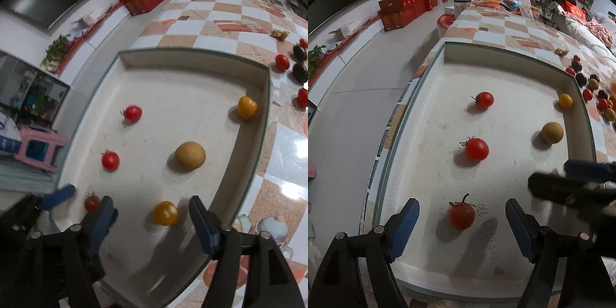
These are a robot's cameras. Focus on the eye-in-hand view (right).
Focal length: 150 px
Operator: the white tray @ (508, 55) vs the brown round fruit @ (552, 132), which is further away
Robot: Looks like the white tray.
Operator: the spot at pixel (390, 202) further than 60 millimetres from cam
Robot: yes
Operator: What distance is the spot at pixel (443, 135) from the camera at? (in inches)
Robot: Roughly 6.1 inches.
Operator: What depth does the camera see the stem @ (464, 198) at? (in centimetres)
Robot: I'd estimate 13.2 centimetres.
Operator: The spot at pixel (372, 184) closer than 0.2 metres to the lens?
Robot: yes
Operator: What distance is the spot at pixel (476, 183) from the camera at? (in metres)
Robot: About 0.137 metres from the camera.
